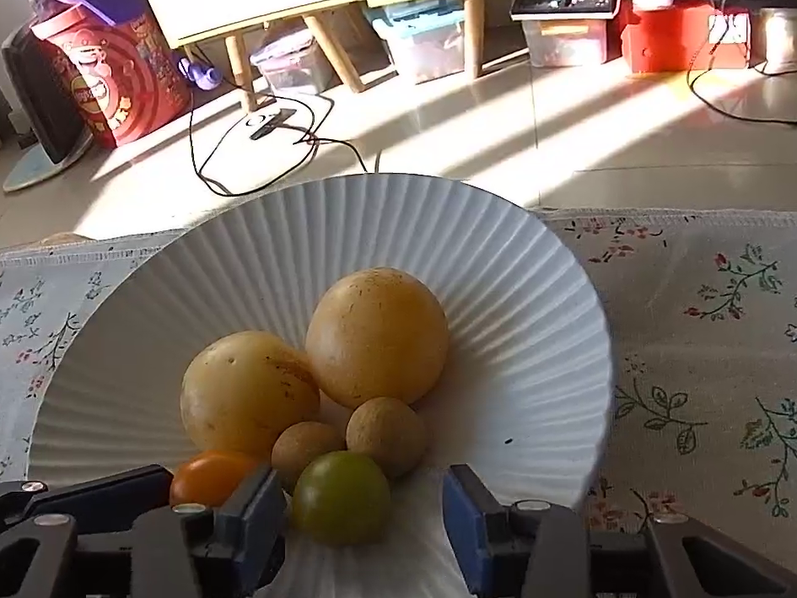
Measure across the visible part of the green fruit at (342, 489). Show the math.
Physical span: about 2.8 cm
Endpoints: (342, 450), (342, 546)
Span in the image = 546 - 450 = 96 px
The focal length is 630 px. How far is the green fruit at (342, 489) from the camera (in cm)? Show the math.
Distance from the camera = focal length * physical span / span in the image = 630 * 2.8 / 96 = 18.4 cm
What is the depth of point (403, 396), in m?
0.202
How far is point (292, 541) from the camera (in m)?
0.192
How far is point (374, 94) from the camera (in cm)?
109.6
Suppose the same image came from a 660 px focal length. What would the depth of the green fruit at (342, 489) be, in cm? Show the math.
Distance from the camera = focal length * physical span / span in the image = 660 * 2.8 / 96 = 19.2 cm
